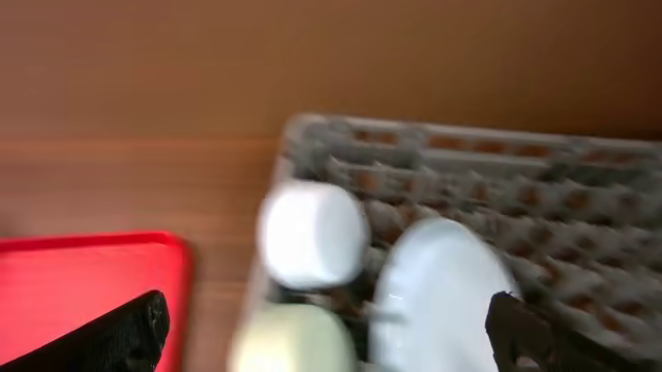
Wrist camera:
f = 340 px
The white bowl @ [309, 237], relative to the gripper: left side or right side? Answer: left
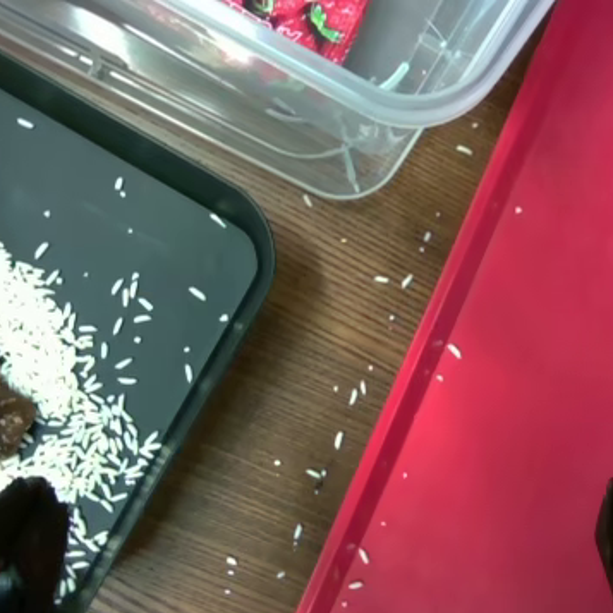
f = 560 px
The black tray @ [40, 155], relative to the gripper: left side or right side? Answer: left
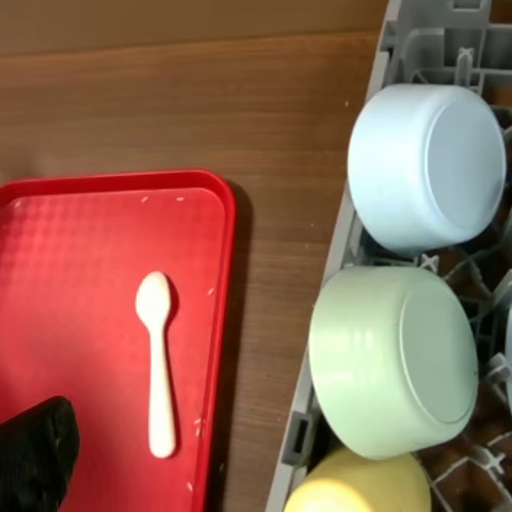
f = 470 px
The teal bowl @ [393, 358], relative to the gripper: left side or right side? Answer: right
